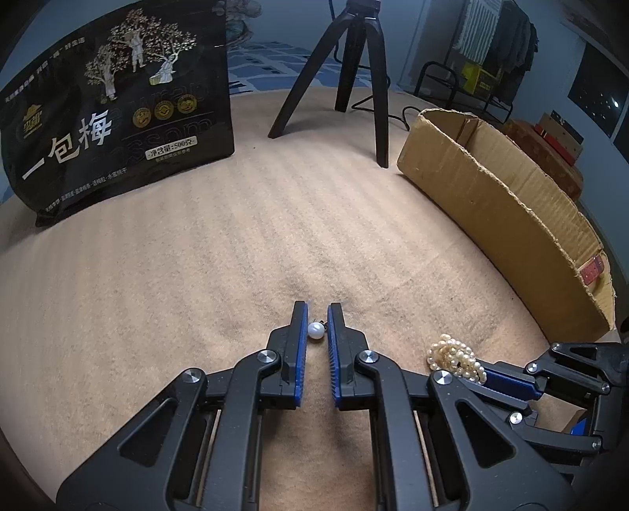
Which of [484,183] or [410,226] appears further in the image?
[410,226]

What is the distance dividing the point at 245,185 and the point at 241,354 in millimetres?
125

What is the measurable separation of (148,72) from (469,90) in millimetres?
2221

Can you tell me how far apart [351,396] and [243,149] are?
0.710 feet

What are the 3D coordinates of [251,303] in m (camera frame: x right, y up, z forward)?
(-0.034, -0.030, 0.124)

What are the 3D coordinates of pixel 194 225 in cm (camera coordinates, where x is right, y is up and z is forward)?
(-8.1, 1.5, 14.9)

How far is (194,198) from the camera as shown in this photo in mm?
164

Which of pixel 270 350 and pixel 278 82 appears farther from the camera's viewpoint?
pixel 278 82

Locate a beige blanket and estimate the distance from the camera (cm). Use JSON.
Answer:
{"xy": [197, 256], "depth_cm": 13.6}

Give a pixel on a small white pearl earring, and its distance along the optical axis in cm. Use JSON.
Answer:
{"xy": [315, 331], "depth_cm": 11.5}

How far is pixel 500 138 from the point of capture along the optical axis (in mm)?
224

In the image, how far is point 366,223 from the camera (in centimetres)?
17.1

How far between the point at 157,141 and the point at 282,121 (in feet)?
0.425

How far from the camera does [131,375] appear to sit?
0.281 ft

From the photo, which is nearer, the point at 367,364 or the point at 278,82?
the point at 367,364

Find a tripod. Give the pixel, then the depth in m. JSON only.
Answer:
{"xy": [349, 69], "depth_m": 0.230}

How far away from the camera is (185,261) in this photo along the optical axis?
0.132 meters

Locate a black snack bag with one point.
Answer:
[114, 118]

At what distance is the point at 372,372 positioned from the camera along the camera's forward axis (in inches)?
2.82

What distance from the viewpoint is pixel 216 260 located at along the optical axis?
0.136 m

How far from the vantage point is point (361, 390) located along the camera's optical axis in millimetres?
67
